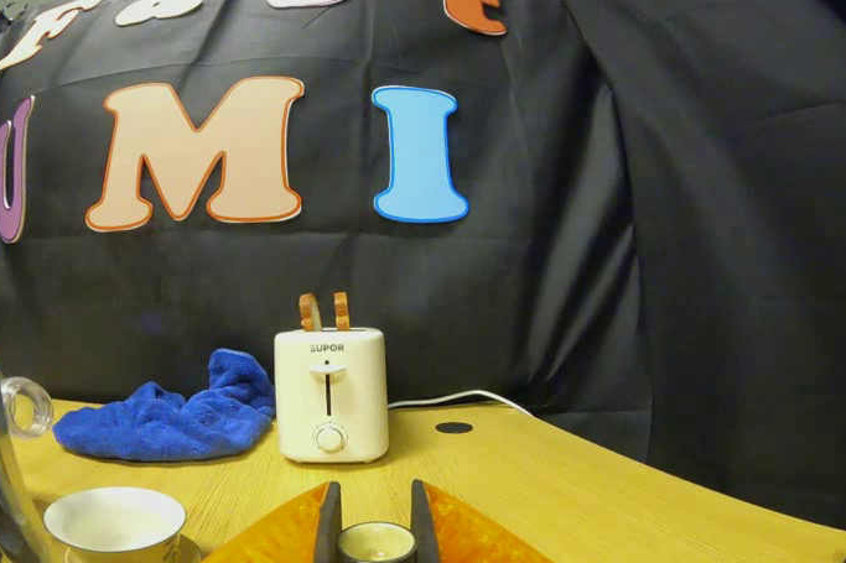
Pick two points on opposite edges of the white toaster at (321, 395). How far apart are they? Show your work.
Real span ~ 12.9 cm
Edges: (276, 398), (386, 393)
Span in the image = sqrt((386 - 276)**2 + (398 - 393)**2) = 110 px
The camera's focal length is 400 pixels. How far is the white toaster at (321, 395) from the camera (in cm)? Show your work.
Depth = focal length * real span / span in the image = 400 * 12.9 / 110 = 46.9 cm
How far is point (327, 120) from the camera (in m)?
0.63
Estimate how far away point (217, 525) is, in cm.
27.4
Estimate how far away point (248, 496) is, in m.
0.34
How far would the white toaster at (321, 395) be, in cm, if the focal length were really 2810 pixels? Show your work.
Depth = focal length * real span / span in the image = 2810 * 12.9 / 110 = 329.5 cm
